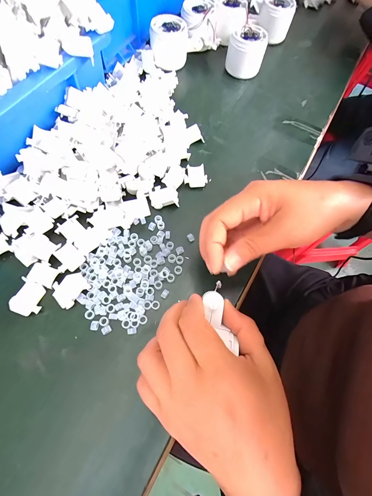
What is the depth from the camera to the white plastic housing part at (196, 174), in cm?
31.0
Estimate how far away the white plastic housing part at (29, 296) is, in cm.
23.9
